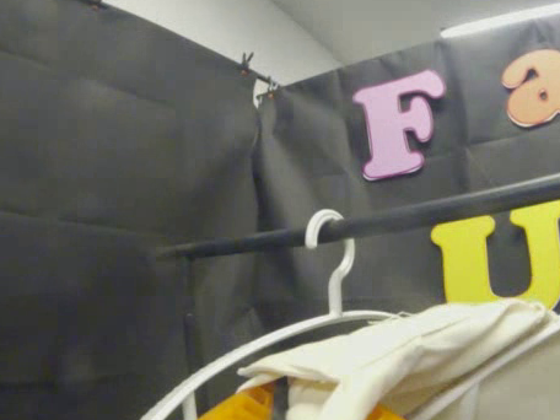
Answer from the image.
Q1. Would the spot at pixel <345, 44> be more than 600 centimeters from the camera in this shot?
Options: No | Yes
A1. No

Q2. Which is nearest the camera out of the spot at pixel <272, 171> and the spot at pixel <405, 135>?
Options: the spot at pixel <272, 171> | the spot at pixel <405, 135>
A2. the spot at pixel <405, 135>

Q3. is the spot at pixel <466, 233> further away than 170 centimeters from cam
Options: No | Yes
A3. No

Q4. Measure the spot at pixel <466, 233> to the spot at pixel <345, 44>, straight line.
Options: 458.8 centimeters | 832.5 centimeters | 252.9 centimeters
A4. 252.9 centimeters

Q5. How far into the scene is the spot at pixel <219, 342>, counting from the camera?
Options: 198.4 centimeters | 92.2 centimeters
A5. 92.2 centimeters

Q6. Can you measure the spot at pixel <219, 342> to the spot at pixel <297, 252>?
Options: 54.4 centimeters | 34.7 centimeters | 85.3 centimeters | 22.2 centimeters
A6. 34.7 centimeters

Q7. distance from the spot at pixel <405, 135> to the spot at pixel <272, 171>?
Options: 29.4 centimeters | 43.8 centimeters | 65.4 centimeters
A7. 43.8 centimeters

